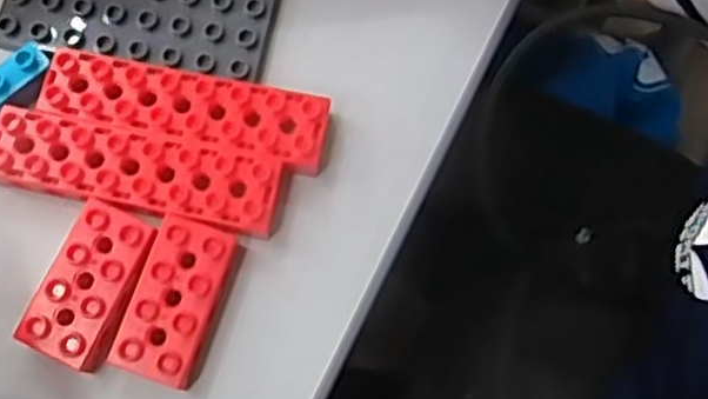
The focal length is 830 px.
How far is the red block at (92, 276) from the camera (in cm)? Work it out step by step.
Endpoints: (126, 211), (52, 359)
True size ≈ 6.9 cm
Apparent size = √((126 − 52)² + (359 − 211)²) = 165 px
Distance = focal length × true size ÷ apparent size = 830 × 6.9 ÷ 165 = 34.7 cm
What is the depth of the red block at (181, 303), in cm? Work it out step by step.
Endpoints: (205, 224), (146, 379)
True size ≈ 6.8 cm
Apparent size = √((205 − 146)² + (379 − 224)²) = 166 px
Distance = focal length × true size ÷ apparent size = 830 × 6.8 ÷ 166 = 34.0 cm
